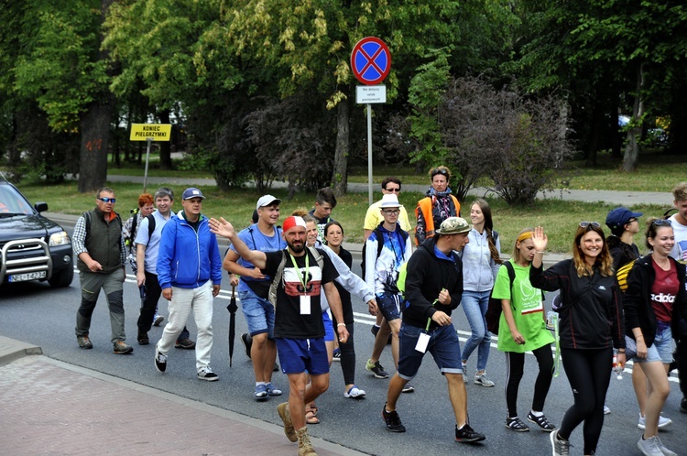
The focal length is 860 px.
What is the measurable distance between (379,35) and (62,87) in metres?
14.3

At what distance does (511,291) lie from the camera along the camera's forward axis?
659 cm

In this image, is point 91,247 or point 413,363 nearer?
point 413,363

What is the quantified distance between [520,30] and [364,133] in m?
16.7

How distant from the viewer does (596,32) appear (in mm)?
29938

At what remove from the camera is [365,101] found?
13656mm

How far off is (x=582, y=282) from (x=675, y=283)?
38.6 inches

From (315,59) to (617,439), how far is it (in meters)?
17.3

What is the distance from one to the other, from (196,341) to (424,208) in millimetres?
2817

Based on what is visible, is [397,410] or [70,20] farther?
[70,20]

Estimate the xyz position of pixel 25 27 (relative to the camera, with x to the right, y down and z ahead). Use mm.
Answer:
(-11838, -7443, 32000)

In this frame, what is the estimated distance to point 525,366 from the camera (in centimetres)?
846

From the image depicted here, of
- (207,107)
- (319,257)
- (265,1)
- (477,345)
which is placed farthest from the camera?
(207,107)

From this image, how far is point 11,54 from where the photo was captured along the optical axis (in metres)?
33.1

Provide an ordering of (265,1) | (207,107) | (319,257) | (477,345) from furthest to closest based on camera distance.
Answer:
(207,107), (265,1), (477,345), (319,257)

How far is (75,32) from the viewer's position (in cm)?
3114

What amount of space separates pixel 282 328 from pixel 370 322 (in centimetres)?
467

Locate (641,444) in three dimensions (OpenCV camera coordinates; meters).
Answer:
(2.09, 1.52, 6.03)

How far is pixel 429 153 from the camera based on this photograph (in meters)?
20.0

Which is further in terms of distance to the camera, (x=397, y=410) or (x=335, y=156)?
(x=335, y=156)

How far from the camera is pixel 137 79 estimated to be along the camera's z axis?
33.5 metres

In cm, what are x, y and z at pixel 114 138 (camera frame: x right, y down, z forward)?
(-1278, -498, 4794)

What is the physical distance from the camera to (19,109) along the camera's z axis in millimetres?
37375
